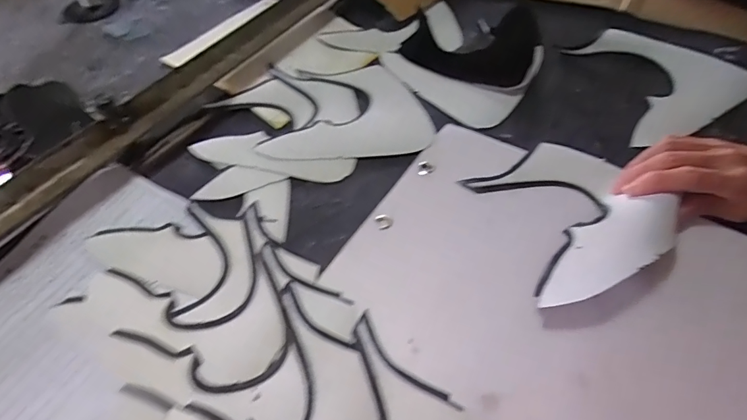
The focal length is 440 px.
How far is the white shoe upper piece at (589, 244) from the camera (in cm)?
38.5
